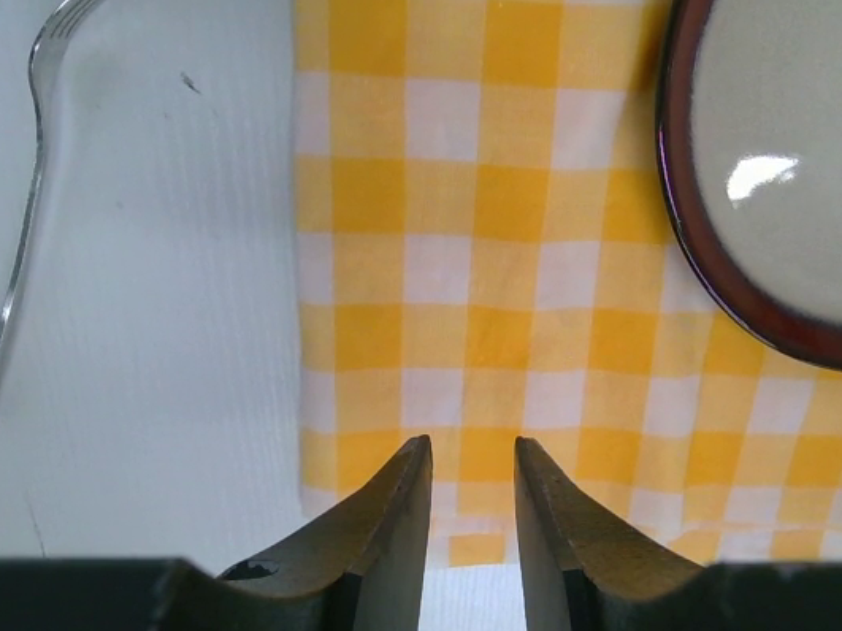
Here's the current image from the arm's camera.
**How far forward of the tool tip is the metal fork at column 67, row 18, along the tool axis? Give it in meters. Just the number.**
0.127

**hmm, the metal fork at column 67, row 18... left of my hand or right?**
left

